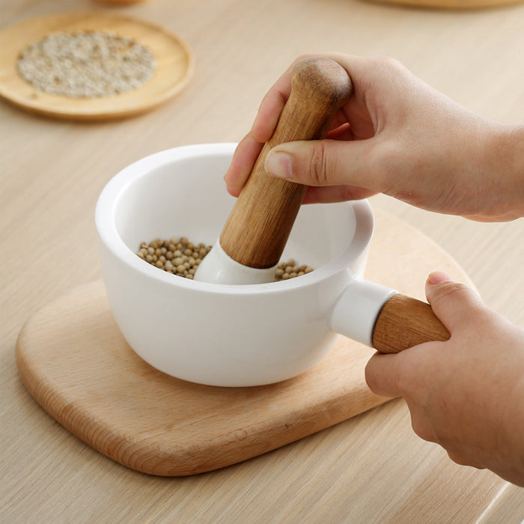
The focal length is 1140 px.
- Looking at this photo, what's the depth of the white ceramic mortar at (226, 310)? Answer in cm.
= 49.1
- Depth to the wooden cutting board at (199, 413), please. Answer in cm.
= 52.9
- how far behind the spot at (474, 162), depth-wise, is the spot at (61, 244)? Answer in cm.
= 14.2
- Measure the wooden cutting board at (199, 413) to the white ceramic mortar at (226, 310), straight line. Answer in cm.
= 6.4
